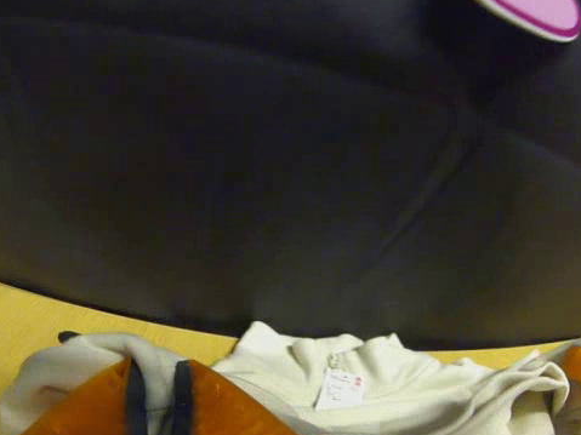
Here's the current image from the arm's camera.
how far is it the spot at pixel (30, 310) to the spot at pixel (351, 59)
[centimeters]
34.3 cm.
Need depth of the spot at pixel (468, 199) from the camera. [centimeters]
25.0 cm.
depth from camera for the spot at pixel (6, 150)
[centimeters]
19.6 cm.
